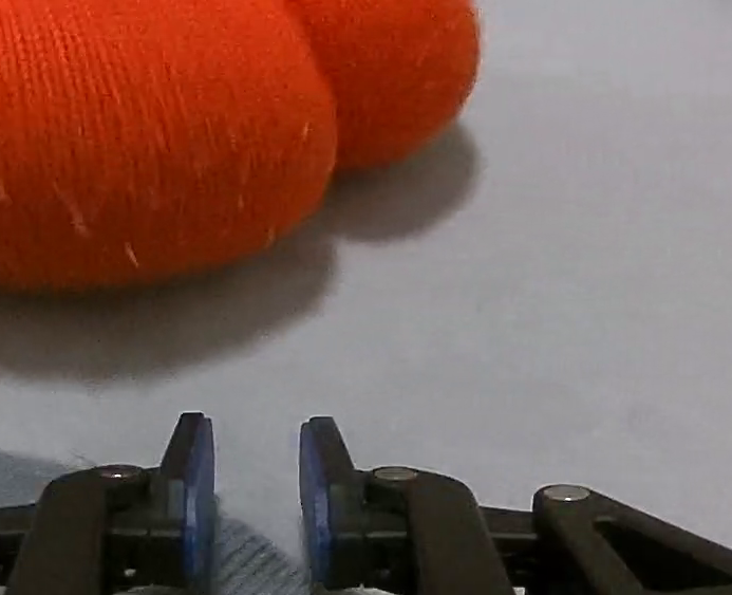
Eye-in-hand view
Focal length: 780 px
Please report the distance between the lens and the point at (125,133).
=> ~0.185 metres
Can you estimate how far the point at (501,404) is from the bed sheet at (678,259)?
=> ~0.118 metres
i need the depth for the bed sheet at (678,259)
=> ~0.288 metres
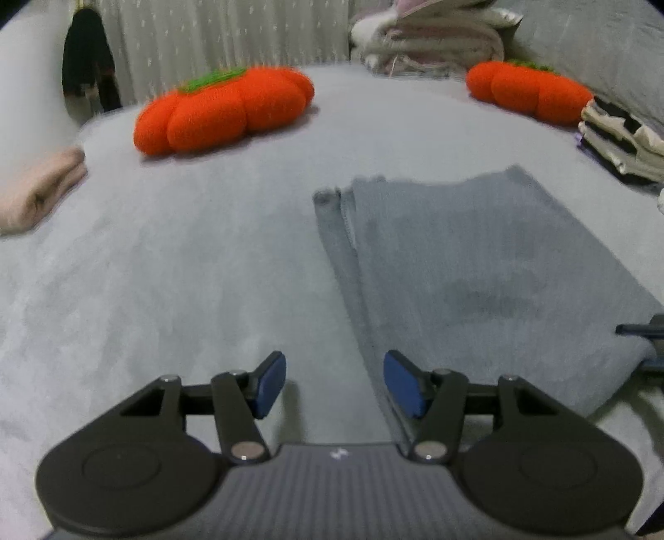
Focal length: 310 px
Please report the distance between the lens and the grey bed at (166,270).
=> ~0.255 metres
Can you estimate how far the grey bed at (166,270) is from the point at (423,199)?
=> ~0.253 metres
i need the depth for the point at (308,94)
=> ~0.541 metres
